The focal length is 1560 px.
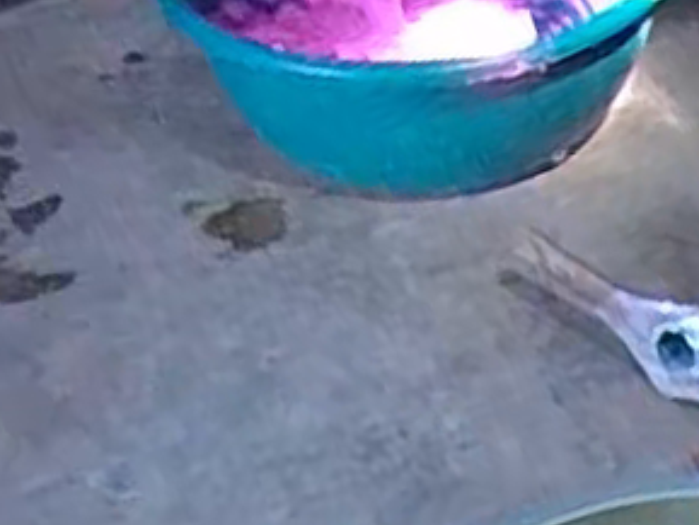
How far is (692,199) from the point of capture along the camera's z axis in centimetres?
131.4

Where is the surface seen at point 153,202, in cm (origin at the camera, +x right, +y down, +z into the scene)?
(-16.3, -5.1, 134.0)

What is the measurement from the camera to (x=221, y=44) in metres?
1.234

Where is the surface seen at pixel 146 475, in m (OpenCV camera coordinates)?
(-0.139, 0.147, 1.112)

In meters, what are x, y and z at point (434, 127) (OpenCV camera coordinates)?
(0.069, -0.110, 1.269)

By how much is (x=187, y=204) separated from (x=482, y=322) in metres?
0.294

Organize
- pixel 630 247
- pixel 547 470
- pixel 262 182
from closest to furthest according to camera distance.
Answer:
pixel 547 470, pixel 630 247, pixel 262 182

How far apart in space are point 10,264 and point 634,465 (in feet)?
1.745

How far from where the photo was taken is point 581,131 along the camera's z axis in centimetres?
140.3

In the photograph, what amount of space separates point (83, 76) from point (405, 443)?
52.9cm

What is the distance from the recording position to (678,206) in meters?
1.292

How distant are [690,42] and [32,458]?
2.455 ft

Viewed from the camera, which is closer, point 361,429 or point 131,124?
point 361,429

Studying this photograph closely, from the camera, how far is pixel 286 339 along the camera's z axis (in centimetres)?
120.1

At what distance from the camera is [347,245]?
4.169 feet

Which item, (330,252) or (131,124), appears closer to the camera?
(330,252)

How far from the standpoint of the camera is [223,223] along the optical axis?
1.314 metres

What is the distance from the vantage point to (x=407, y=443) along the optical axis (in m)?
1.120

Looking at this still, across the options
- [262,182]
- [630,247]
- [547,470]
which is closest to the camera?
[547,470]

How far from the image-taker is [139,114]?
4.616 feet

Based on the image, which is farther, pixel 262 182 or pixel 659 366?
pixel 262 182

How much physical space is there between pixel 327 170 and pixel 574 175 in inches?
9.09

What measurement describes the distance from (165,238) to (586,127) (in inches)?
15.21
